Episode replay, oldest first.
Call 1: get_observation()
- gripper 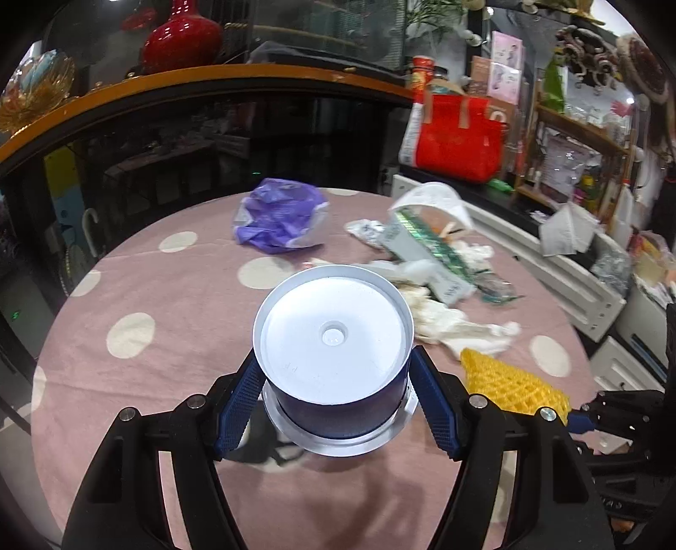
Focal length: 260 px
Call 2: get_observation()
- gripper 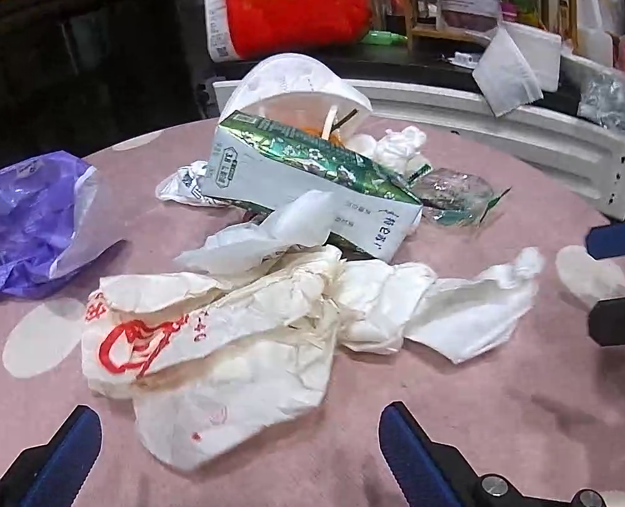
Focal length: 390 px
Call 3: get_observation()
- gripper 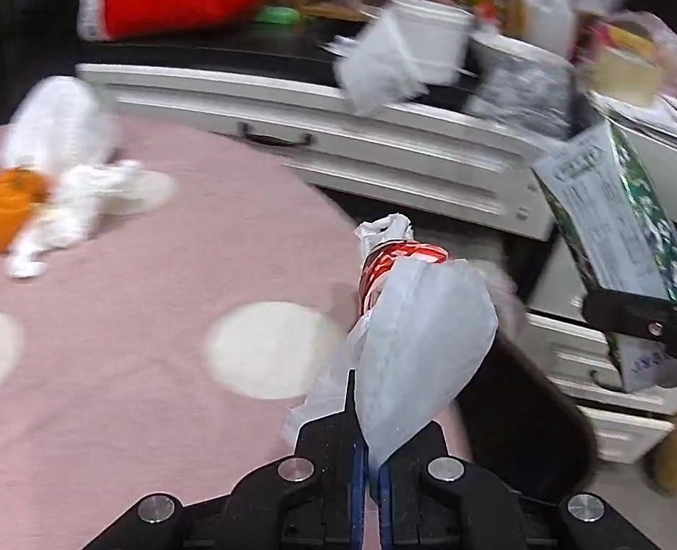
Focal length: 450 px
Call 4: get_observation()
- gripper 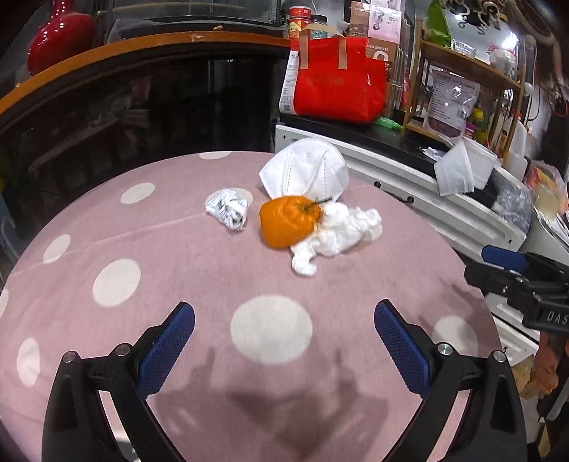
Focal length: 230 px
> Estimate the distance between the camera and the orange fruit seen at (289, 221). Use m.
0.225 m
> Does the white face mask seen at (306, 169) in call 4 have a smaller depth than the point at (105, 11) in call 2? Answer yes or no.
yes
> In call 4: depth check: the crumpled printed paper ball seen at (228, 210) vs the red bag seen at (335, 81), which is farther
the red bag
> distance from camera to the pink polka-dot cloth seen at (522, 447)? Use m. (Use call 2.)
0.137 m
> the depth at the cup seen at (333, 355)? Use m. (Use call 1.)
0.088 m
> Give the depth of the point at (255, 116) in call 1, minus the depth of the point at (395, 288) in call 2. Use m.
1.094 m
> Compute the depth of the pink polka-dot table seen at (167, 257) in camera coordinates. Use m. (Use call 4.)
0.234 m
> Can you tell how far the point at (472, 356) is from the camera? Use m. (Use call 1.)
0.160 m
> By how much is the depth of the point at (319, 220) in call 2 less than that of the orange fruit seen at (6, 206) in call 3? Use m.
0.047 m
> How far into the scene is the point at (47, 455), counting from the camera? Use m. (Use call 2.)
0.065 m
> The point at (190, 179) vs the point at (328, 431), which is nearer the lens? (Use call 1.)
the point at (328, 431)
